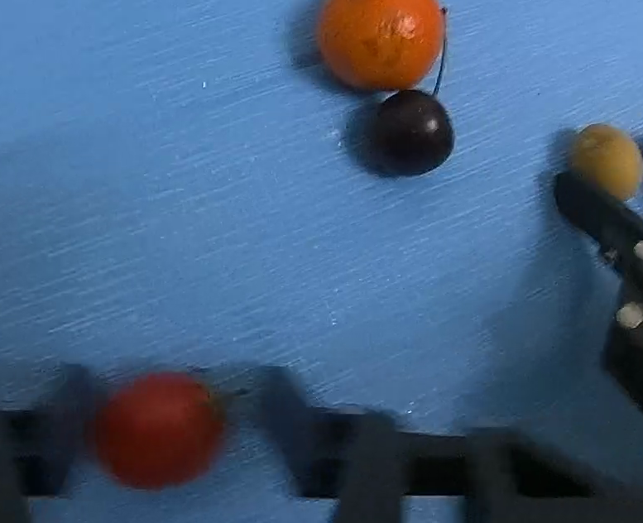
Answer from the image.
Which is nearer to the camera, would you say: the spot at pixel <634, 114> or the spot at pixel <429, 516>?
the spot at pixel <429, 516>
Of the spot at pixel <260, 241> and the spot at pixel <14, 391>, which sits deeper in the scene?
the spot at pixel <260, 241>
Please compute the straight-line distance between the spot at pixel <468, 250> and the spot at pixel <260, 241>. (Unit: inches)
2.5 in
How much distance separates the camera from the spot at pixel <260, 323>, in inches?
6.6 in
I'd like the distance from the camera to the spot at pixel <16, 176>. (Unit: inches)
6.2 in
Distance from the spot at pixel <14, 391> to the spot at pixel <634, 114>, in inches?
9.3 in
Guess how far the spot at pixel <468, 250> is from the lens. (Unit: inches)
7.3 in
